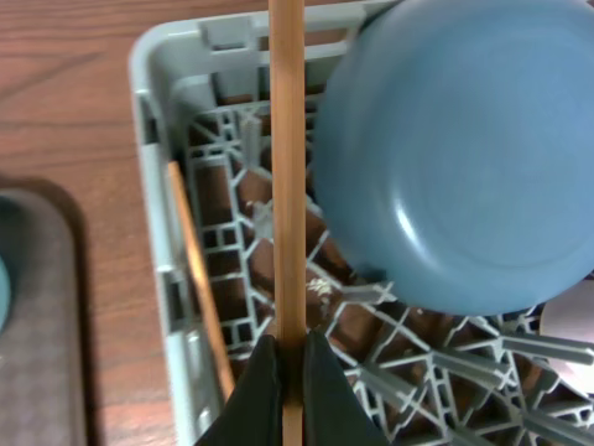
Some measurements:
Q: How far is the spot at pixel (265, 34) from where the picture was taken?
A: 233 millimeters
Q: What distance is the spot at pixel (52, 320) from the camera at?
A: 271 millimeters
Q: How far is the spot at pixel (215, 284) from where the picture was taken?
A: 280 millimeters
Q: Compute the depth of the spot at pixel (163, 295) in camera coordinates.
A: 188 millimeters
Q: What distance is the spot at pixel (407, 108) from the camera at?
A: 196 millimeters
